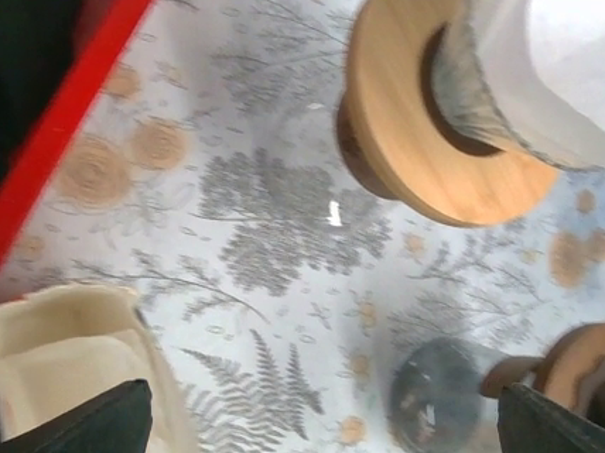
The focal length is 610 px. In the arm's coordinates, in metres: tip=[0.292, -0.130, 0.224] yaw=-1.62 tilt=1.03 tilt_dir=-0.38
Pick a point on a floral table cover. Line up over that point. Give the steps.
Floral table cover: at (291, 302)
Where the gripper would land: (149, 371)
Offset right in the picture ≈ 0.085 m
Offset up in the picture ≈ 0.042 m
Picture right, in the arm's axes = (cos(yaw), sin(yaw)) = (cos(-1.62), sin(-1.62)) = (-0.049, -0.999)
Picture up, in the arm's axes = (-sin(yaw), cos(yaw)) = (0.999, -0.049)
Move = offset right × picture right + offset up × picture up = 0.085 × (-0.049, -0.999) + 0.042 × (0.999, -0.049) = (0.038, -0.087) m
Goal = tip + move = (0.292, -0.130) + (0.038, -0.087) = (0.330, -0.217) m
Distance to move = √(0.038² + (-0.087)²) = 0.095 m
Already lined up (within 0.02 m)? 0.095 ≥ 0.02, so no
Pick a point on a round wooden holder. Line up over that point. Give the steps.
Round wooden holder: at (474, 185)
Where the gripper would land: (149, 371)
Offset right in the picture ≈ 0.106 m
Offset up in the picture ≈ 0.082 m
Picture right, in the arm's axes = (cos(yaw), sin(yaw)) = (cos(-1.62), sin(-1.62)) = (-0.049, -0.999)
Picture up, in the arm's axes = (-sin(yaw), cos(yaw)) = (0.999, -0.049)
Move = offset right × picture right + offset up × picture up = 0.106 × (-0.049, -0.999) + 0.082 × (0.999, -0.049) = (0.077, -0.110) m
Goal = tip + move = (0.292, -0.130) + (0.077, -0.110) = (0.369, -0.240) m
Distance to move = √(0.077² + (-0.110)²) = 0.134 m
Already lined up (within 0.02 m)? 0.134 ≥ 0.02, so no
